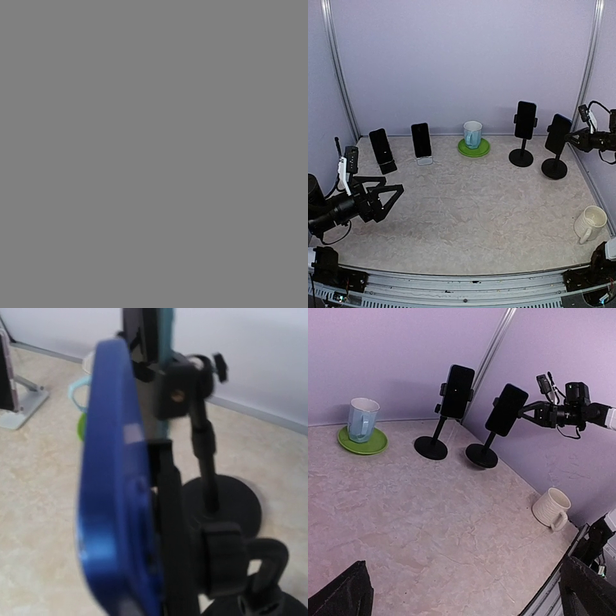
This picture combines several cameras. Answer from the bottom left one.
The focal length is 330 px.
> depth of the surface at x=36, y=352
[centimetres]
I'd say 79.8 centimetres.
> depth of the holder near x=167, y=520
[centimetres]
I'd say 8.9 centimetres.
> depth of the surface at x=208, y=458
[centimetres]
I'd say 29.7 centimetres.
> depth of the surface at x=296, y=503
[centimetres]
I'd say 37.4 centimetres.
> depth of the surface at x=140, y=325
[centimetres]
I'd say 18.9 centimetres.
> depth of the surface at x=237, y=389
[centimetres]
I'd say 50.7 centimetres.
